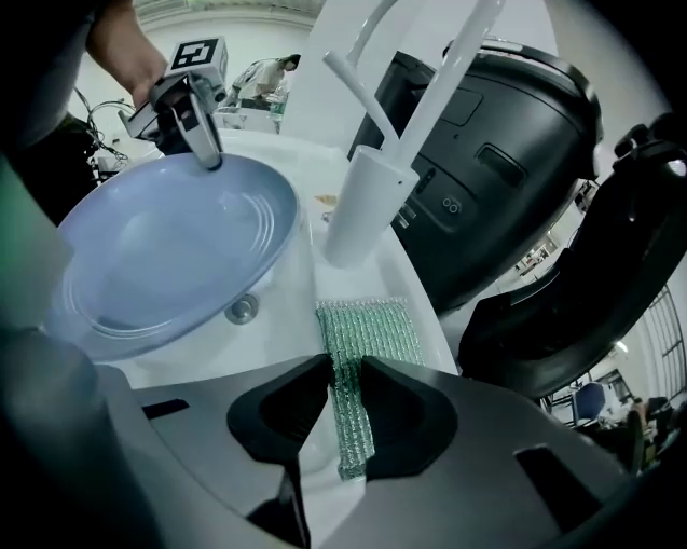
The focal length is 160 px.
> Guess how far point 400,224 is from the lens.
Looks like 52.9 cm.
> What's the depth of point 375,232 in this frame?
About 14.2 cm.
> I want to know how far point 435,159 is from the camera.
Around 38.4 cm.
> camera to point 433,235 distance pls
Depth: 43.1 cm.
> Point 417,194 and point 235,209: which of them is farther from the lens?
That would be point 417,194.
> What's the spatial distance between point 417,194 and point 235,209?
Somewhere around 49.5 cm.
> Please report the distance between the lens and point 327,265.
I'd say 17.7 cm.
